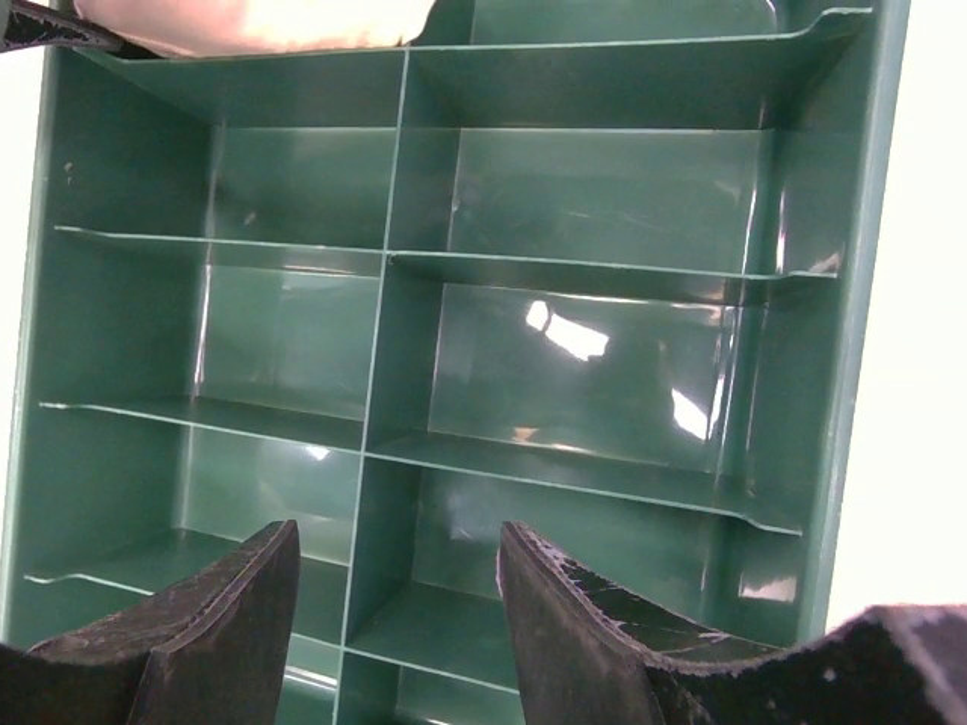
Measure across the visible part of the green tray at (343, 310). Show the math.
Real size: about 23.5 cm
Edge pixels: (21, 362), (858, 362)
Apparent size = 858 - 21 = 837 px
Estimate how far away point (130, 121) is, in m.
0.240
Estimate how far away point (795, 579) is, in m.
0.151
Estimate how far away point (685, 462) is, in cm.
22.8
